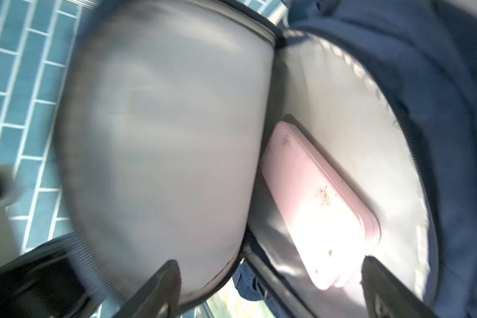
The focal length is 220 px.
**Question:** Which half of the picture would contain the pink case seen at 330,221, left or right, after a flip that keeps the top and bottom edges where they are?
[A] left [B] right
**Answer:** [A]

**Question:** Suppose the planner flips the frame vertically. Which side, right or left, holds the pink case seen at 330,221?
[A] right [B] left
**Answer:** [A]

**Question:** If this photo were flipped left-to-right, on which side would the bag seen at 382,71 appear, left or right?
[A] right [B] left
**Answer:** [B]

